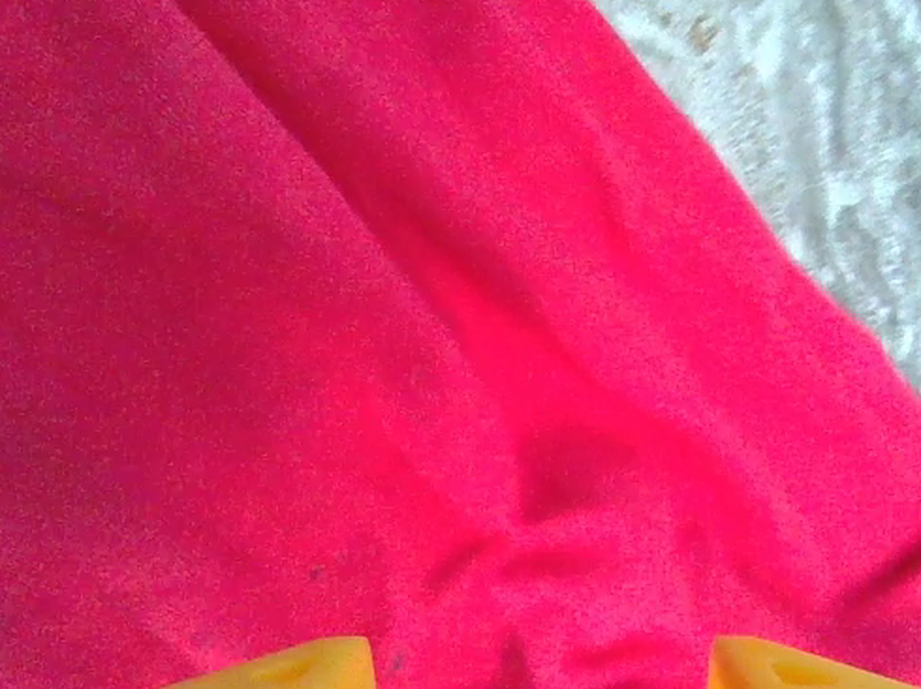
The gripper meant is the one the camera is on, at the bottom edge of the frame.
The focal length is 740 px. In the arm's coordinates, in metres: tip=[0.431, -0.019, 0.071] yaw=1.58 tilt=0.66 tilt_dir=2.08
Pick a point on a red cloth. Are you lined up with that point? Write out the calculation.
Red cloth: pixel (352, 306)
Spot straight below the gripper: (370, 548)
Offset right in the picture ≈ -0.003 m
Offset up in the picture ≈ 0.046 m
Picture right, in the arm's axes = (cos(yaw), sin(yaw)) = (cos(1.58), sin(1.58)) = (-0.009, 1.000)
Picture up, in the arm's axes = (-sin(yaw), cos(yaw)) = (-1.000, -0.009)
Move = offset right * picture right + offset up * picture up = -0.003 * (-0.009, 1.000) + 0.046 * (-1.000, -0.009) = (-0.046, -0.003) m
Target = tip + move = (0.431, -0.019) + (-0.046, -0.003) = (0.385, -0.022) m
Length of the move = sqrt((-0.046)^2 + (-0.003)^2) = 0.046 m
Lined up (within 0.02 m)? 0.046 >= 0.02, so no
